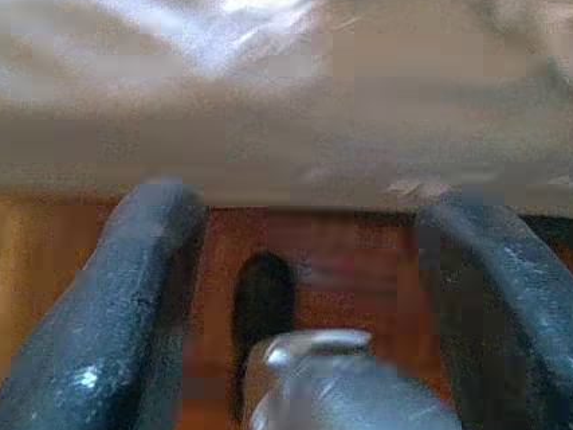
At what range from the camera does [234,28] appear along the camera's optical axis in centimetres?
22.5

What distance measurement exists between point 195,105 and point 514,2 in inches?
5.64

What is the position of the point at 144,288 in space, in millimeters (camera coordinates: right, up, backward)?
(-17, -9, -66)

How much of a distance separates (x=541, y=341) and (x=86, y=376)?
50 mm

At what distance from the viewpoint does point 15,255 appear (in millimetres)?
646

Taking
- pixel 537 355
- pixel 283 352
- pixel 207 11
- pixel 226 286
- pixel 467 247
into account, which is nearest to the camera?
pixel 537 355

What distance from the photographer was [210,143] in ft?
0.883

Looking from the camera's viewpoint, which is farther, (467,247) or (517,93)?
(517,93)

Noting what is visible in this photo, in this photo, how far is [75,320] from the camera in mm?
61

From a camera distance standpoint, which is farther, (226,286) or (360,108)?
(226,286)

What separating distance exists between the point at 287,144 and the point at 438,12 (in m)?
0.092

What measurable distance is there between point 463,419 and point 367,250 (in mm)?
584

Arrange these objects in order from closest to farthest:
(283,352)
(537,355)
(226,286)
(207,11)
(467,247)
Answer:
(537,355)
(467,247)
(207,11)
(283,352)
(226,286)

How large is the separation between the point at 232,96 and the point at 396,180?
0.120 metres

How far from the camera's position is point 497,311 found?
72 mm

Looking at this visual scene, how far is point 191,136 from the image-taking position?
10.31 inches

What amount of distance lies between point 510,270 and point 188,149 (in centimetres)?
22.3

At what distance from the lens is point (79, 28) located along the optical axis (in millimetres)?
226

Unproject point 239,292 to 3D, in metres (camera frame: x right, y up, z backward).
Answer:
(-0.057, -0.092, -0.656)

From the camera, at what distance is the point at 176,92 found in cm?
23.9

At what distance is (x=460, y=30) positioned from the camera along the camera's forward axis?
0.227m

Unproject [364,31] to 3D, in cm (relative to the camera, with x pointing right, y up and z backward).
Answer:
(3.3, 7.7, -22.6)

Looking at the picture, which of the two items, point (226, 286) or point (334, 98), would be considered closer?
point (334, 98)
